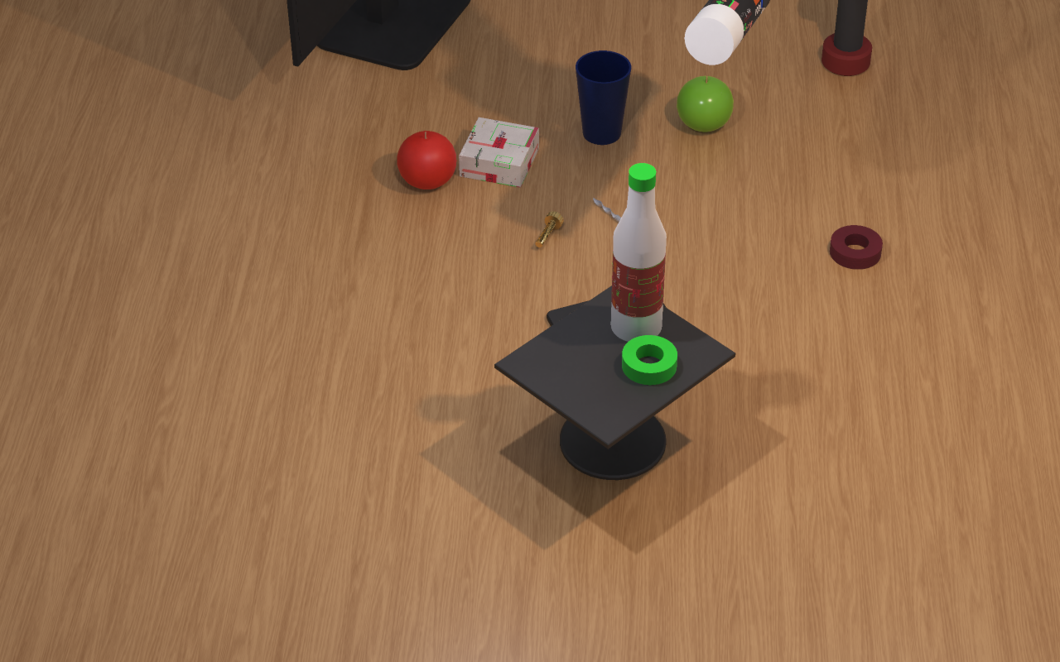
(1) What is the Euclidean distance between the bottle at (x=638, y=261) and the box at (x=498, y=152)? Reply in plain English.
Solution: Going straight from the bottle at (x=638, y=261) to the box at (x=498, y=152) covers 56 cm.
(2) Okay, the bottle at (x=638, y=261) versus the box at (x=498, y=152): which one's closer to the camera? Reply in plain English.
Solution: The nearer to the camera, of the bottle at (x=638, y=261) and the box at (x=498, y=152), is the bottle.
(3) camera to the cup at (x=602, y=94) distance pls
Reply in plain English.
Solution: From the viewpoint of this photo, the cup at (x=602, y=94) is 294 cm away.
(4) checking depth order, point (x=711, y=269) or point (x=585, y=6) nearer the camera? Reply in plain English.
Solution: Looking at point (x=711, y=269) and point (x=585, y=6), the camera sits closer to point (x=711, y=269).
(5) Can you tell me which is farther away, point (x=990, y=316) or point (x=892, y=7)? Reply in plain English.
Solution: Out of point (x=990, y=316) and point (x=892, y=7), the one further from the camera is point (x=892, y=7).
